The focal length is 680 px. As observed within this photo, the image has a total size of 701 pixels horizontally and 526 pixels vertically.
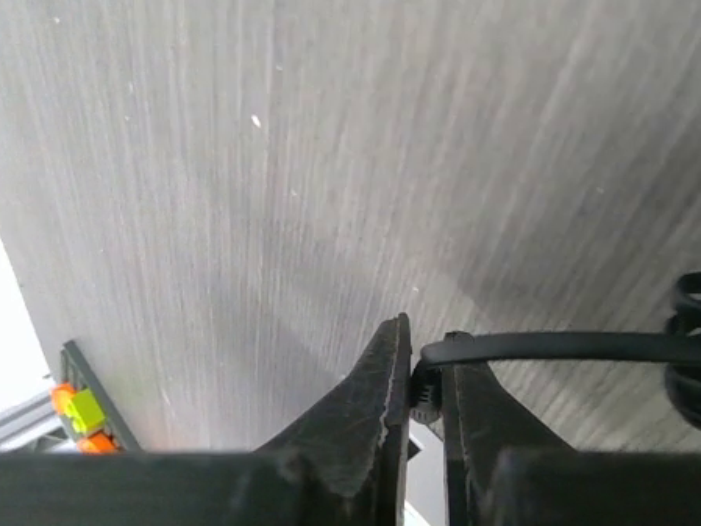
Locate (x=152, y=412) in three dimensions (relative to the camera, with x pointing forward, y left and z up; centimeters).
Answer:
(52.9, 14.7, -11.3)

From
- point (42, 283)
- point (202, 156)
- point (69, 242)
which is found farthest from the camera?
point (42, 283)

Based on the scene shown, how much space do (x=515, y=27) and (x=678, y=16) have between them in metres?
0.03

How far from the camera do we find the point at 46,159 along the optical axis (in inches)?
17.12

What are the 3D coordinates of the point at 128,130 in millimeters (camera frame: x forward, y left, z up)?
(300, 92, 56)

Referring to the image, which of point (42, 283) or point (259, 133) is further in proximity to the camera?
point (42, 283)

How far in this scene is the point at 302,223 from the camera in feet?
0.71

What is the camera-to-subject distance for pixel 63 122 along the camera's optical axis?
0.37 m

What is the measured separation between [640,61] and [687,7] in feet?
0.04

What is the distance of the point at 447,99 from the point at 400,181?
30mm

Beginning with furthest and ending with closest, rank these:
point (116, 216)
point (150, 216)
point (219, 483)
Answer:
point (116, 216) > point (150, 216) > point (219, 483)

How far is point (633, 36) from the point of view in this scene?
102 millimetres

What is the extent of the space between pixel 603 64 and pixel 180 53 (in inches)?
6.32

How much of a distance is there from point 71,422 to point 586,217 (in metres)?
0.64

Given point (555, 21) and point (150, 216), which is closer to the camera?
point (555, 21)

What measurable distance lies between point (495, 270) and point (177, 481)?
0.410 ft

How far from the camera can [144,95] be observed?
0.890 feet

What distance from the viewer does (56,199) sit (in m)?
0.46

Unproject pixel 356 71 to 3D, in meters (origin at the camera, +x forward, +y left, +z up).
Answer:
(0.161, -0.002, 0.045)

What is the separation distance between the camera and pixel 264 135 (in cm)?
21.0

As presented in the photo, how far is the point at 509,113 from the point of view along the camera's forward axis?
13.0cm

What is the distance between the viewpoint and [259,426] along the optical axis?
1.121 feet

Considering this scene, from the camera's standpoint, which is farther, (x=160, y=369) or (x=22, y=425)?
(x=22, y=425)
